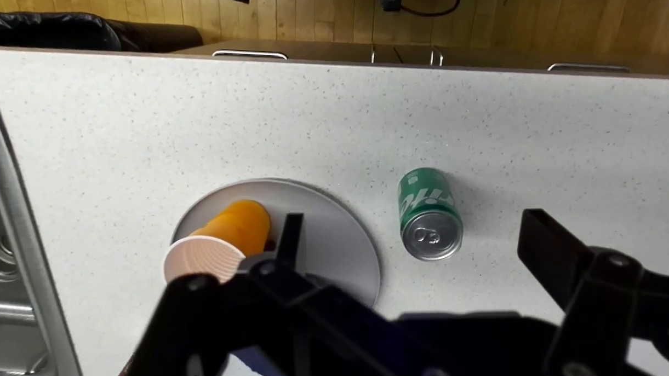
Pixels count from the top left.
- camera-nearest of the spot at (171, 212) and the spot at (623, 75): The spot at (623, 75).
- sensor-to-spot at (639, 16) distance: 1.126 metres.
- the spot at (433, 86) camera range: 0.407 metres.
